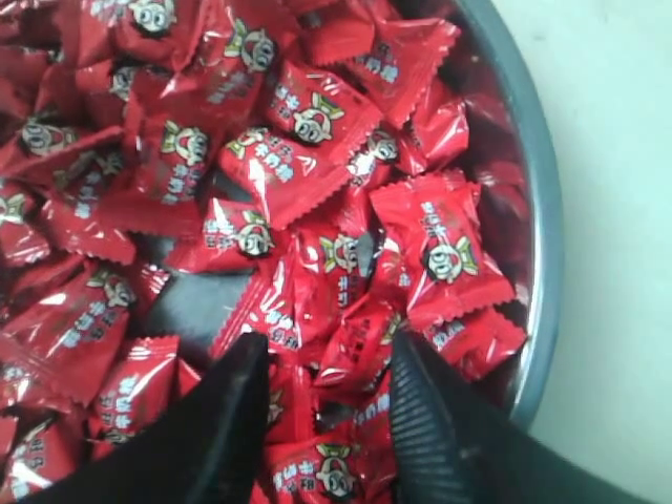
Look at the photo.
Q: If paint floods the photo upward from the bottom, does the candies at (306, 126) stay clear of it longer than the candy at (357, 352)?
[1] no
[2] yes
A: 2
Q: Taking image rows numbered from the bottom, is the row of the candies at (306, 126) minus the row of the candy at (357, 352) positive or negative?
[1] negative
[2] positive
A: 2
